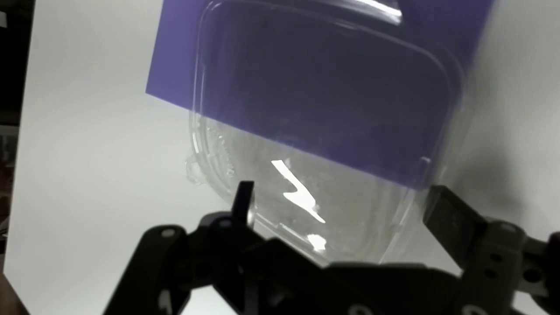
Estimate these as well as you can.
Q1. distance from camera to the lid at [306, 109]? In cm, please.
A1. 21.3

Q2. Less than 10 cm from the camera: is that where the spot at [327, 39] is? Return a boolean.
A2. False

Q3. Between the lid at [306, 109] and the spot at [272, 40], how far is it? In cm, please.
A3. 5.8

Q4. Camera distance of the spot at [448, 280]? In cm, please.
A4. 9.1

